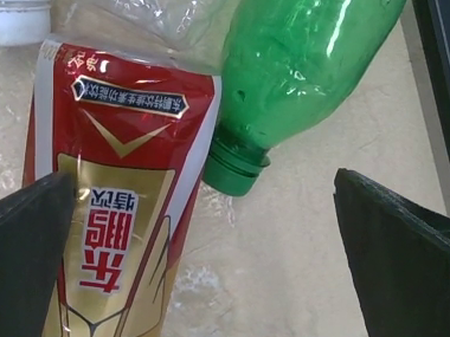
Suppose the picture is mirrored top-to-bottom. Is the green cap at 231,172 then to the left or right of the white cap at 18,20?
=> right
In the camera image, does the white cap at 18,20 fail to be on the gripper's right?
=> yes
